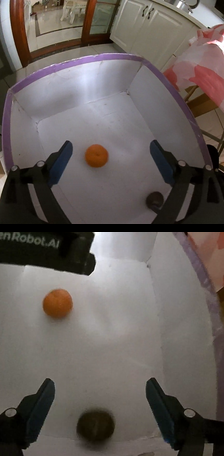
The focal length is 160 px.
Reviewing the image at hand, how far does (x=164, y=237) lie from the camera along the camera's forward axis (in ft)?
0.582

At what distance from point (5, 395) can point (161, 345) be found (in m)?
0.222

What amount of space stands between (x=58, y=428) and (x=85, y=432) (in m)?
0.043

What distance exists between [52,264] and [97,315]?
0.524ft

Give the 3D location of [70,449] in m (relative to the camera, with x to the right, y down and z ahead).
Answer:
(-0.044, 0.119, 0.148)

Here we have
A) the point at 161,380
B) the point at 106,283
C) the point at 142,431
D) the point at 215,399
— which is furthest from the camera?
the point at 106,283

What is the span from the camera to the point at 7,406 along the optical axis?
0.166m

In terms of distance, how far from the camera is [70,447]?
151mm

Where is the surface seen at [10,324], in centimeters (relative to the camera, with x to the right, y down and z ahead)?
(-15.0, -2.9, 20.3)

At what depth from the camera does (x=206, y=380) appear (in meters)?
0.109

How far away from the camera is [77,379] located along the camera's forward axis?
188mm

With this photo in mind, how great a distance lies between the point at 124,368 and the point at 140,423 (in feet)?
0.237

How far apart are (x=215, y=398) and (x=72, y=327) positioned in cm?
18.5

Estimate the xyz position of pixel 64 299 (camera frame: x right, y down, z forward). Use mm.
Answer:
(-61, -59, 197)

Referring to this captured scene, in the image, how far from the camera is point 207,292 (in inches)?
4.56

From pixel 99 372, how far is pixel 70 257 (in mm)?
151

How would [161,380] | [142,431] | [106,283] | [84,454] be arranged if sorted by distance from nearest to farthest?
[84,454]
[142,431]
[161,380]
[106,283]

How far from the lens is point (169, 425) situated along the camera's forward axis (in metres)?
0.071

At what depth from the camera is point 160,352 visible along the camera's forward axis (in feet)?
0.680

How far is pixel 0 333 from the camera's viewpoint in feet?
0.639

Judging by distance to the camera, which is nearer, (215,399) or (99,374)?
(215,399)

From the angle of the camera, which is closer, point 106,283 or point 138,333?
point 138,333

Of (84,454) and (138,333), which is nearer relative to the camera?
(84,454)
